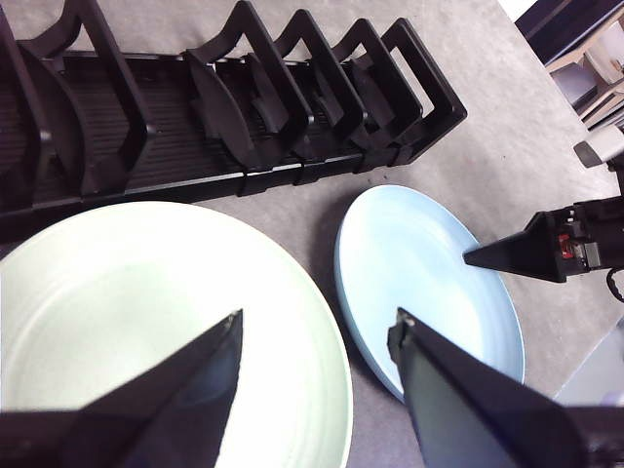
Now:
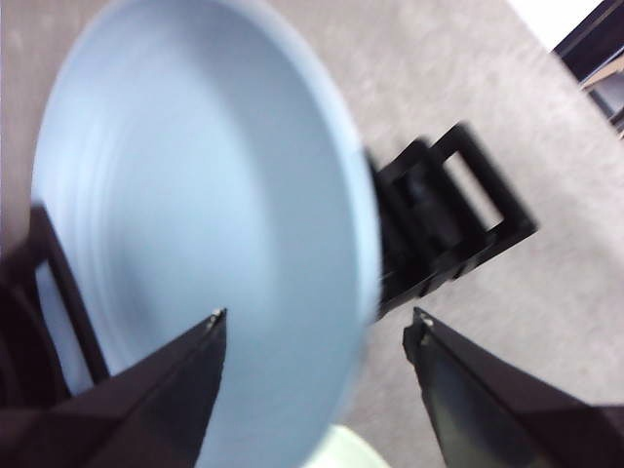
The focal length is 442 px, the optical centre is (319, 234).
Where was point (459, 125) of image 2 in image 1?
[402, 18]
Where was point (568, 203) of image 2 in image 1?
[505, 131]
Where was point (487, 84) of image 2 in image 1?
[439, 20]
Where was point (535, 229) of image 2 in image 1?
[464, 115]
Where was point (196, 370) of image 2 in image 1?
on the gripper
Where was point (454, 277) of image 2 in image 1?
[391, 163]
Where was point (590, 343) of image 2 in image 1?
hidden
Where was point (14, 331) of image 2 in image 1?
out of view
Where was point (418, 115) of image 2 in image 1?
hidden
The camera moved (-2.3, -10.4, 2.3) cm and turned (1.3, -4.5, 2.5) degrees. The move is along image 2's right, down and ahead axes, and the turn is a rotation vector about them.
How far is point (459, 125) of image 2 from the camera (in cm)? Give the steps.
Same point in image 1: (402, 18)
Lens distortion: small
Without the rotation = (402, 18) rotated by (-1.3, 4.5, -2.5) degrees = (428, 23)
Parallax in y = 23 − 125 = -102 px
Pixels from centre = 23 − 234 = -211 px
Depth = (focal length × move down − pixels from centre × move ahead) / parallax = (442 × (-10.4) − (-211) × 2.3) / (-102) = (-4596.8 − (-485.3)) / (-102) = -4111.5 / (-102) = 40.3 cm
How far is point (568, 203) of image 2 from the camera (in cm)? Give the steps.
Same point in image 1: (505, 131)
Lens distortion: small
Without the rotation = (505, 131) rotated by (-1.3, 4.5, -2.5) degrees = (542, 129)
Parallax in y = 129 − 203 = -74 px
Pixels from centre = 129 − 234 = -105 px
Depth = (focal length × move down − pixels from centre × move ahead) / parallax = (442 × (-10.4) − (-105) × 2.3) / (-74) = (-4596.8 − (-241.5)) / (-74) = -4355.3 / (-74) = 58.9 cm
